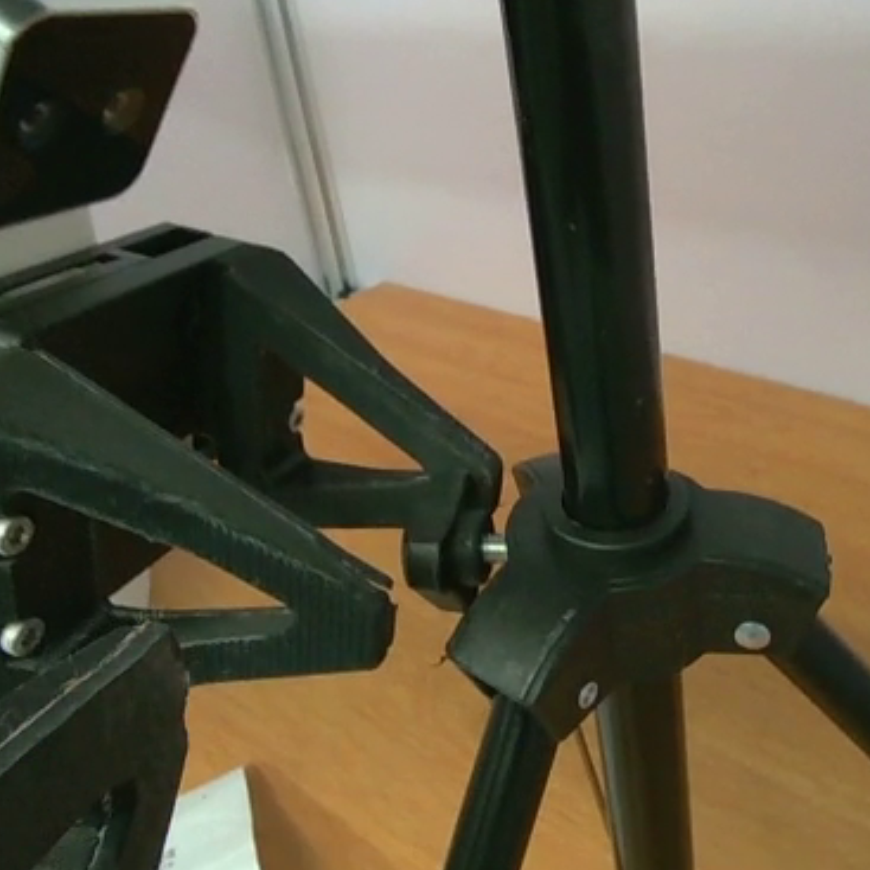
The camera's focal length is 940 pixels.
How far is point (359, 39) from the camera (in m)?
0.847
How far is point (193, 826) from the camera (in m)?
0.403
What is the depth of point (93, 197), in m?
0.181
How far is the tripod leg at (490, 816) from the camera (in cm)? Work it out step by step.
Physical size ≈ 1.2 cm
Endpoints: (464, 808), (532, 829)
Size in the image = √((532 − 464)² + (829 − 808)²) = 71 px
Distance from the camera = focal length × physical size ÷ size in the image = 940 × 1.2 ÷ 71 = 15.9 cm
